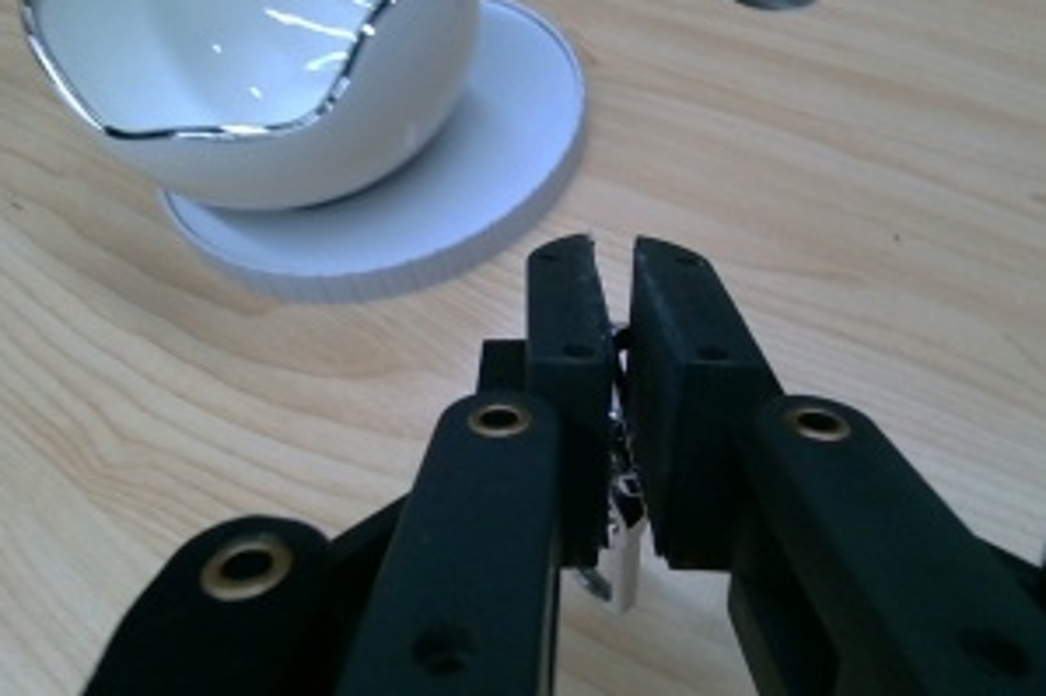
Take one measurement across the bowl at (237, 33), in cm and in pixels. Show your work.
Physical size: about 13.1 cm
Edge pixels: (29, 33), (474, 33)
Size in pixels = 474 - 29 = 445 px
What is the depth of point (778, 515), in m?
0.067
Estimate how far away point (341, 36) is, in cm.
28.2
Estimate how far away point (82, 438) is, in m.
0.237
